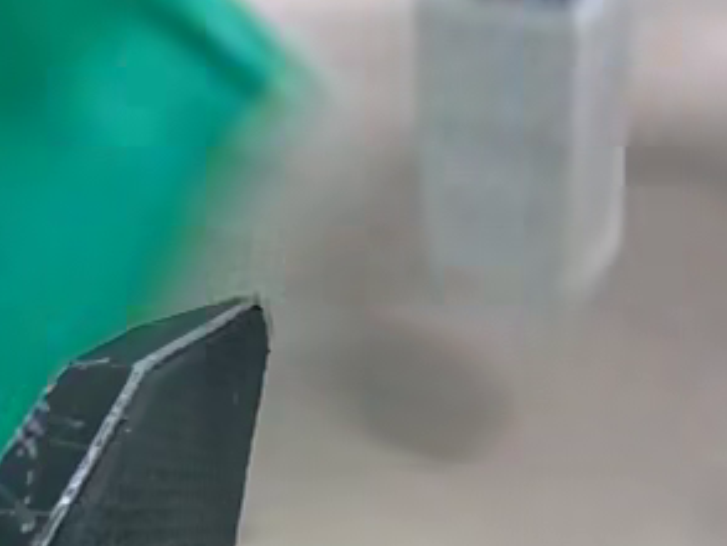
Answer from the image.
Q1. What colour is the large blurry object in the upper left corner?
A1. It is green, with a slight teal tint.

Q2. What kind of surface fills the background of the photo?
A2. A plain, pale greyish-beige surface

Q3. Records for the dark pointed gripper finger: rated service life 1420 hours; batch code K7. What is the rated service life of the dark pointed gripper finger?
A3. Its rated service life is 1420 hours.

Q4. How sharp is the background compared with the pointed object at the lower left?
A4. The background is very blurry, while the pointed object is much sharper.

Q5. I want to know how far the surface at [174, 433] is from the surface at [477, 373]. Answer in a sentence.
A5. I get 8.8 cm.

